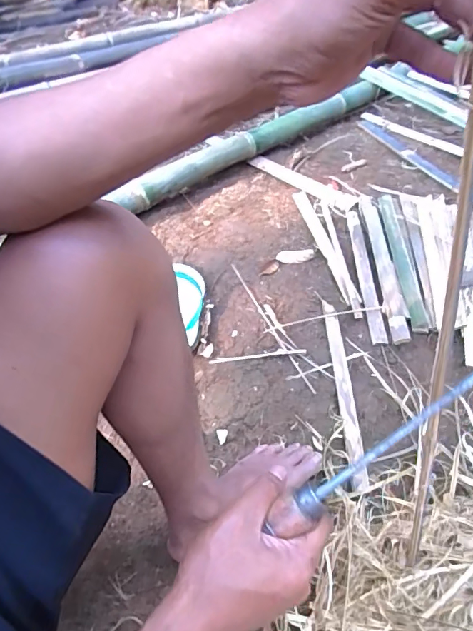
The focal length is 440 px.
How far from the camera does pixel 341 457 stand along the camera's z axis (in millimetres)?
650

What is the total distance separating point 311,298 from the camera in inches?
35.19

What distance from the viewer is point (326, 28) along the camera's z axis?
0.197m

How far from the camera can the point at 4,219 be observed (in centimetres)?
30.1

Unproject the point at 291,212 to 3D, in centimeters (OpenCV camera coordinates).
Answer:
(14.0, -25.7, 110.1)

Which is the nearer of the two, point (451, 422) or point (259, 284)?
point (451, 422)

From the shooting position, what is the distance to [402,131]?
52.87 inches

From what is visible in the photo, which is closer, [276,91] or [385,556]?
[276,91]

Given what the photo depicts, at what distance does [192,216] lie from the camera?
44.04 inches

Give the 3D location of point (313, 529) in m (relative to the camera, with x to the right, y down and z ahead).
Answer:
(0.053, 0.147, 0.295)

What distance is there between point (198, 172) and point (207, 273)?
290mm

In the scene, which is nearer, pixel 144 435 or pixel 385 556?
pixel 144 435

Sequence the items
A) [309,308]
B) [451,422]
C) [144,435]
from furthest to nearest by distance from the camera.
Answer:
[309,308], [451,422], [144,435]

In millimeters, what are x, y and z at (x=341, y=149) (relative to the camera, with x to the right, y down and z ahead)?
(306, -480, 1270)

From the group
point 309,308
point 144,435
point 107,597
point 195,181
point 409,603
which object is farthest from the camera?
point 195,181

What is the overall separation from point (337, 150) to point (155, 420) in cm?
108.0

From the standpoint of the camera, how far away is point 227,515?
288mm

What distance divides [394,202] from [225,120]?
2.904 ft

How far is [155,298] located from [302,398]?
453 millimetres

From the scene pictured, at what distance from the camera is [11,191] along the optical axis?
0.287 meters

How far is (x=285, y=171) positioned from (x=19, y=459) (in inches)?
41.15

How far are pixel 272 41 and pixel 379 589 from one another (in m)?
0.594

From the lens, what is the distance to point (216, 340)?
83.7cm
